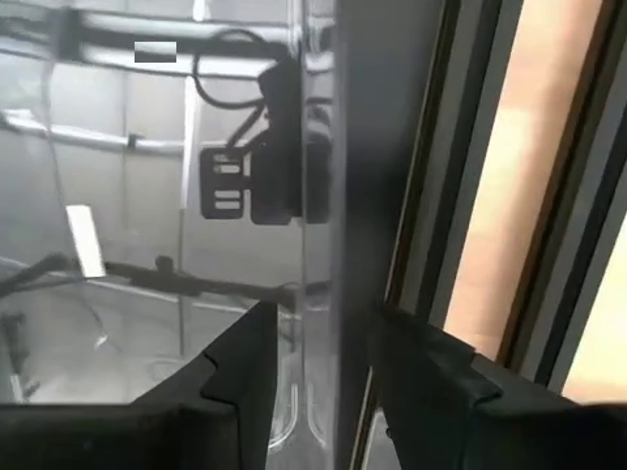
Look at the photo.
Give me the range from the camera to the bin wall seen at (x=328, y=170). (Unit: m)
Around 0.173 meters.
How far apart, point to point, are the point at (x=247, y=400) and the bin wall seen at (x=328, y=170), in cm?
Around 12.3 centimeters.
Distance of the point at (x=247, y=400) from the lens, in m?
Around 0.062 meters.
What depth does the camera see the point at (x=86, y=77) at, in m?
Around 0.162 meters.
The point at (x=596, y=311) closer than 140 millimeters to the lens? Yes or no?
No.
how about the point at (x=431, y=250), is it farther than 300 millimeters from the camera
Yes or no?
No.
